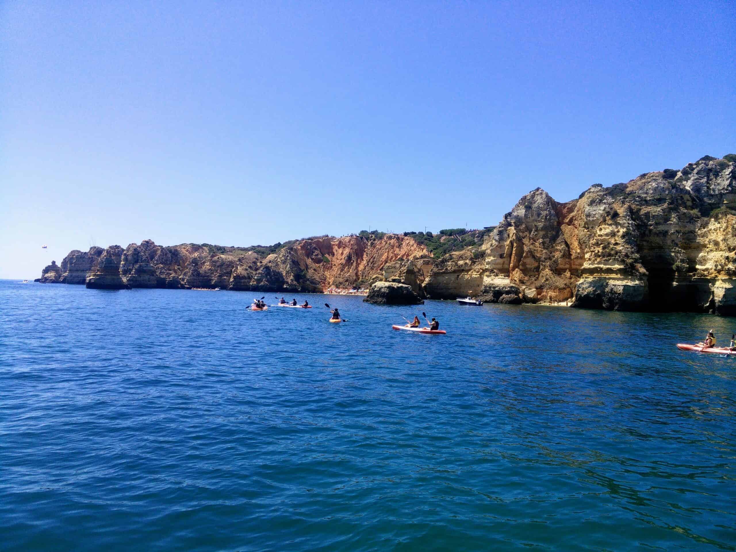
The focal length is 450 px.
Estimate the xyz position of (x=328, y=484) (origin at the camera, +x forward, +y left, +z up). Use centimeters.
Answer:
(791, 71, -370)

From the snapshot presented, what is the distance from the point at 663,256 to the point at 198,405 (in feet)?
178

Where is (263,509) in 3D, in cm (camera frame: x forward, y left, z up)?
(705, 165, -368)

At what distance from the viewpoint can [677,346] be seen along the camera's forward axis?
2519 centimetres

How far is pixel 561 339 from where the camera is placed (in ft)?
89.6

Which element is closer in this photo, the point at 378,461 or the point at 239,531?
the point at 239,531

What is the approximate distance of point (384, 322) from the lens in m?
38.0

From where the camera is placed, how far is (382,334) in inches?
1192

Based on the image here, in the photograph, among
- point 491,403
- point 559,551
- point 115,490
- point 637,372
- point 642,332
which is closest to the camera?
point 559,551

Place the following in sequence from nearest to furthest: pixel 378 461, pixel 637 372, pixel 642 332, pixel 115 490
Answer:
1. pixel 115 490
2. pixel 378 461
3. pixel 637 372
4. pixel 642 332

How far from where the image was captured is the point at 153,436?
9.97 metres

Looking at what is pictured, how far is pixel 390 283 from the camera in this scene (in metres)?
57.5

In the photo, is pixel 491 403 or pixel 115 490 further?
pixel 491 403

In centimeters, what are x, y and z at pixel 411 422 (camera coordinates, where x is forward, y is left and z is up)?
(1137, -110, -373)

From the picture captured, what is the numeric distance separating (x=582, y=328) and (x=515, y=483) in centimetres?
2810

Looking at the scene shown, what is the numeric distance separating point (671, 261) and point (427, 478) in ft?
175

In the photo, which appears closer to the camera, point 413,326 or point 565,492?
point 565,492

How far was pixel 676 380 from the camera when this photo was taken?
17141 mm

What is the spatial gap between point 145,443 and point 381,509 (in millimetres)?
5539

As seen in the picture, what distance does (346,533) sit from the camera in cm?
650

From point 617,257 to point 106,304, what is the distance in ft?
186

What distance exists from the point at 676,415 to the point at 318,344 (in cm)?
1698

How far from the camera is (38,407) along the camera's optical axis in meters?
11.9
